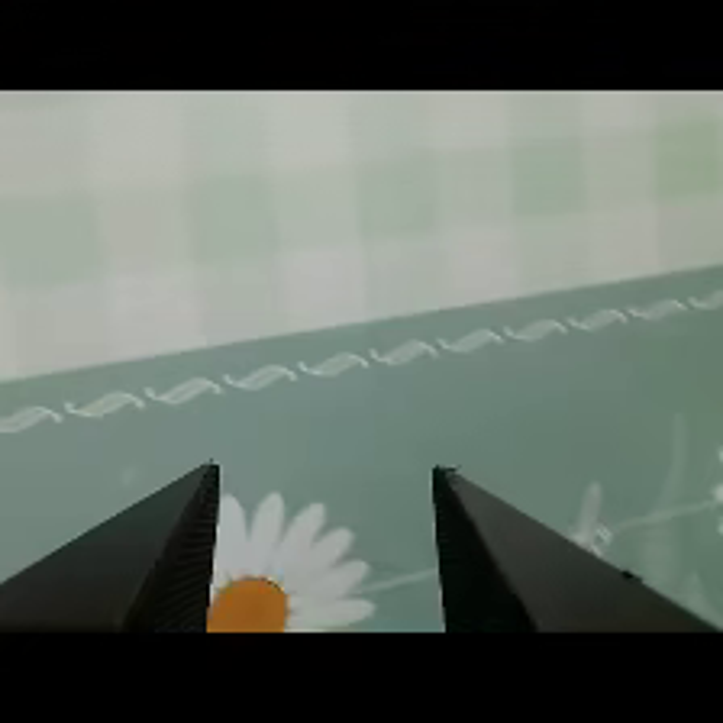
Question: Estimate depth: point column 685, row 253. Report lengths in cm. Answer in JSON.
Answer: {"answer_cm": 40.5}

Question: Estimate depth: point column 121, row 376. Report lengths in cm. Answer in JSON.
Answer: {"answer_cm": 34.1}

Question: Estimate depth: point column 350, row 275. Report lengths in cm. Answer in JSON.
Answer: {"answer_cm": 36.3}

Question: Estimate depth: point column 508, row 392. Report lengths in cm. Answer in JSON.
Answer: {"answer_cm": 38.6}

Question: Estimate depth: point column 563, row 405. Report lengths in cm. Answer in JSON.
Answer: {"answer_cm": 39.4}

Question: Estimate depth: point column 524, row 234. Report lengths in cm. Answer in JSON.
Answer: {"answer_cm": 38.2}

